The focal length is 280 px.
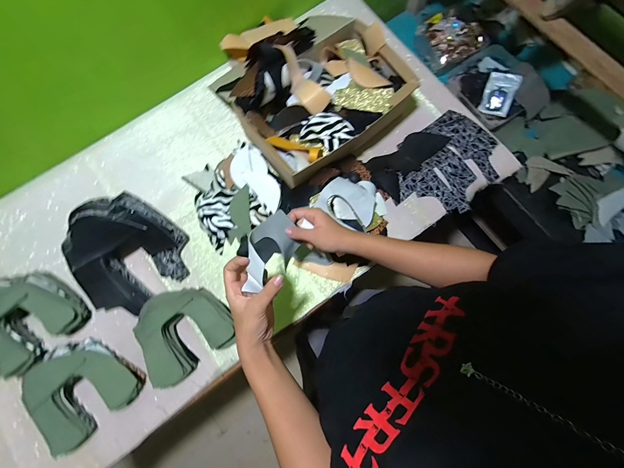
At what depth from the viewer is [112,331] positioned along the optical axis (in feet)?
1.85

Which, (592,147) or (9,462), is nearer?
(9,462)

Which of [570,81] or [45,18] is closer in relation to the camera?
[45,18]

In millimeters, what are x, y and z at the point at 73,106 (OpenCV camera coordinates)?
(-474, -253, 553)

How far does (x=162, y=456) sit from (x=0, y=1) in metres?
1.46

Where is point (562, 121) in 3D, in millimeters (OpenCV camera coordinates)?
(651, -292, 722)

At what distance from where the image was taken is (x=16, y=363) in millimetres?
512

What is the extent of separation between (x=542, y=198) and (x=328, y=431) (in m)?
0.77

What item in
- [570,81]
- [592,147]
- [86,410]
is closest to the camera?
[86,410]

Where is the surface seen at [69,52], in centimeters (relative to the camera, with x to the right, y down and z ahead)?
(-44.0, -32.9, 50.3)

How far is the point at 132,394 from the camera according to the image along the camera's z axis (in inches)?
20.16

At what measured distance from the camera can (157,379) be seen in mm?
505

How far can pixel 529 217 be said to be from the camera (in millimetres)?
714

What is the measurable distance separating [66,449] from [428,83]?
1.03 m

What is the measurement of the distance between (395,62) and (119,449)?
912 mm

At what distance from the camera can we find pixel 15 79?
47.2 cm

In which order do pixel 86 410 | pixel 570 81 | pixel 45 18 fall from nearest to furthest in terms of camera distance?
pixel 45 18, pixel 86 410, pixel 570 81

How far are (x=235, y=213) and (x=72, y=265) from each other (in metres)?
0.30

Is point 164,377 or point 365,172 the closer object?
point 164,377

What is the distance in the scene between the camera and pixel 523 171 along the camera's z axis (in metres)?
0.72

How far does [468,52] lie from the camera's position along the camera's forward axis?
2.483 ft

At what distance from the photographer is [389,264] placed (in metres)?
0.42

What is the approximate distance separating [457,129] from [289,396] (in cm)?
62.1
